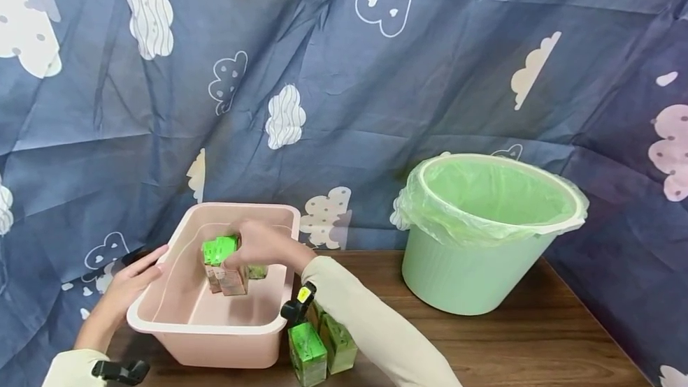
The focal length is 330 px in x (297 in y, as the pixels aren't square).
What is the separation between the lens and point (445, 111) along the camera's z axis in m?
0.646

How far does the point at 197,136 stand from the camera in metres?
0.560

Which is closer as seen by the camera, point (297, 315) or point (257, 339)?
point (297, 315)

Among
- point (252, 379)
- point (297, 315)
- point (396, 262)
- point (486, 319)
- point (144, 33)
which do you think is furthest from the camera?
point (396, 262)

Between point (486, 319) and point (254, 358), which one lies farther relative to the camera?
point (486, 319)

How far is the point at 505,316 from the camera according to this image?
69.6 centimetres

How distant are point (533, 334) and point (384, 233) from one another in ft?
1.207

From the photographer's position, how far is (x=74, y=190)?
0.511 metres

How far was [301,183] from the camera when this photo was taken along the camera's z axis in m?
0.699

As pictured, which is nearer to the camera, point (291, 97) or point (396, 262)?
point (291, 97)

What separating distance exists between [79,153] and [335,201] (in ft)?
1.555

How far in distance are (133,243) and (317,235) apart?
401 mm

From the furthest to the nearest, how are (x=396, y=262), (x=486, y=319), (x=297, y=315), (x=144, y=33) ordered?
(x=396, y=262), (x=486, y=319), (x=144, y=33), (x=297, y=315)

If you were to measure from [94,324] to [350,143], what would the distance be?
0.520 meters

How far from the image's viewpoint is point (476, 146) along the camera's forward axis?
0.724 metres

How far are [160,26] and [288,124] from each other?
0.805 feet

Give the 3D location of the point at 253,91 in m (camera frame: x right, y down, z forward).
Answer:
(-0.164, -0.204, 0.603)

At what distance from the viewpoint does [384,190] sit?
2.421 ft

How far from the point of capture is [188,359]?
525mm

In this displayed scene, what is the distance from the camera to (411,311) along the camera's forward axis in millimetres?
677

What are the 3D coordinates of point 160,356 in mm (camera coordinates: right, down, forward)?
(-319, 316, 534)

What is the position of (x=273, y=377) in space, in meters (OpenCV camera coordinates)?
(-0.117, 0.345, 0.528)

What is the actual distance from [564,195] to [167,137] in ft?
2.267
